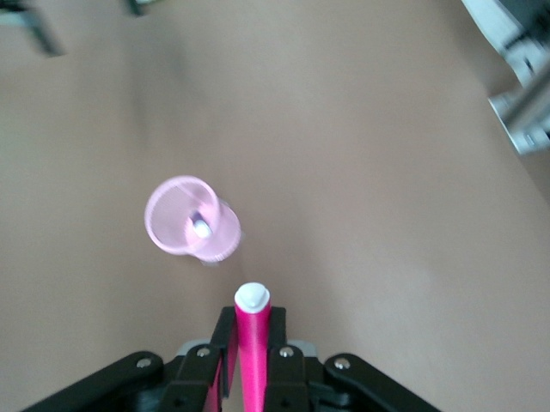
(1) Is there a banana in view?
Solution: No, there is no banana in view.
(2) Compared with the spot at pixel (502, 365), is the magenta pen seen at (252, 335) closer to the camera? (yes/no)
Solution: Yes
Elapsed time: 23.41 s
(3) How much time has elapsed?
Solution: 23.41 s
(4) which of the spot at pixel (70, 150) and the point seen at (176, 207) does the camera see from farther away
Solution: spot at pixel (70, 150)
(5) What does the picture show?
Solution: A black gripper holds a bright pink pen-like object with a white tip near a pale pink cup on a plain beige surface.
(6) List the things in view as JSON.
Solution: ["black gripper", "magenta pen with white tip", "pale pink cup", "beige surface", "metallic object at the right edge", "dark objects at the top left"]
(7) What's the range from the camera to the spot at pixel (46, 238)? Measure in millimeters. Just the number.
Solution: 515
